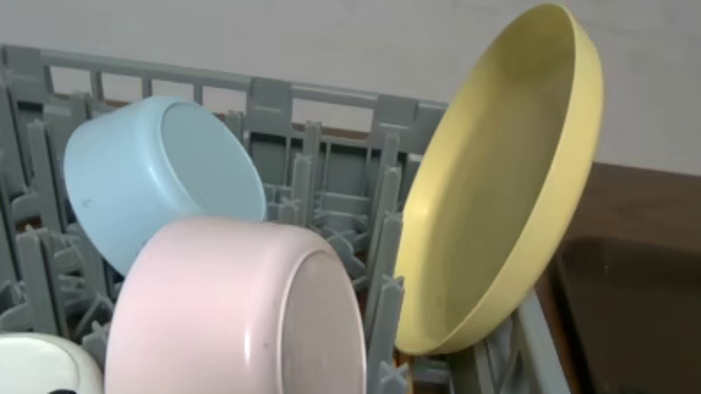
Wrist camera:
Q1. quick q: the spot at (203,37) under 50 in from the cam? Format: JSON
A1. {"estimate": true}

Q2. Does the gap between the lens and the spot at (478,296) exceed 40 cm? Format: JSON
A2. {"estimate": false}

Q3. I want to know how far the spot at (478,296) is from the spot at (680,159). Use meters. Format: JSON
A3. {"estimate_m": 0.477}

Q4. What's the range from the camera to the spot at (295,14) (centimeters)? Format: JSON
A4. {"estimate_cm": 56.0}

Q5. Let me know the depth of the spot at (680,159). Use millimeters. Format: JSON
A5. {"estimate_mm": 625}

